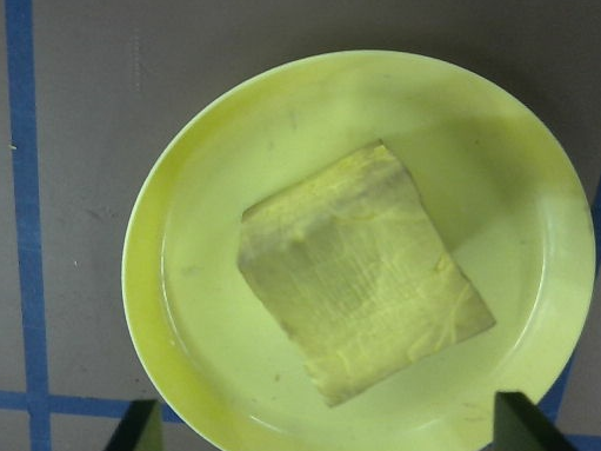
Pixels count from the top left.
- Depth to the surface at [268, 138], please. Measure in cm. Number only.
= 21.1
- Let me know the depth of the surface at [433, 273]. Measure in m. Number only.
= 0.189
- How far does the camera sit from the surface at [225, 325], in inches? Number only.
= 9.4
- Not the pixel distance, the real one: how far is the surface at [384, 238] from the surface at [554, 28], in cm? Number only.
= 10.4
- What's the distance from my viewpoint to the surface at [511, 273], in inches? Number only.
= 9.2
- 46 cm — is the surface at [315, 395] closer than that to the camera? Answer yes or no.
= Yes
